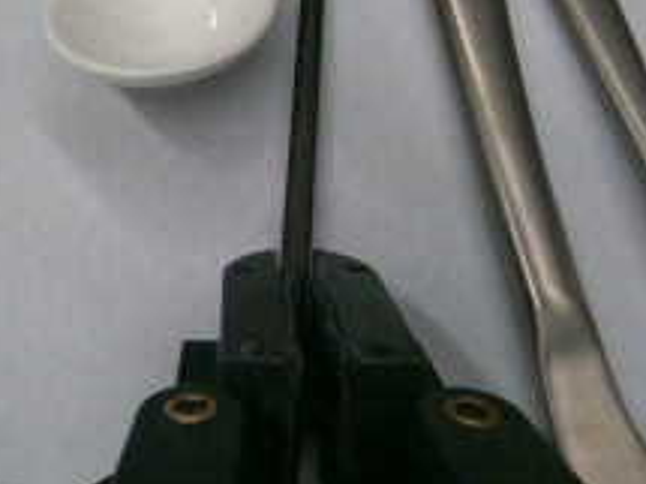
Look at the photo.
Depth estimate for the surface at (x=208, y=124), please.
I'd estimate 12 cm.
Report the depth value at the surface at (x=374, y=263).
The camera is 11 cm from the surface at (x=374, y=263).
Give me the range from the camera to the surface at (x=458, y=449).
6 cm.
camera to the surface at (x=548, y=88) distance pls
Maybe 13 cm.
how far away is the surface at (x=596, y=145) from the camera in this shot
I'd say 13 cm.
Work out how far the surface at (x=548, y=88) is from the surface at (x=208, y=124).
It comes to 6 cm.
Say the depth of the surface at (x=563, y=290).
Estimated at 11 cm.
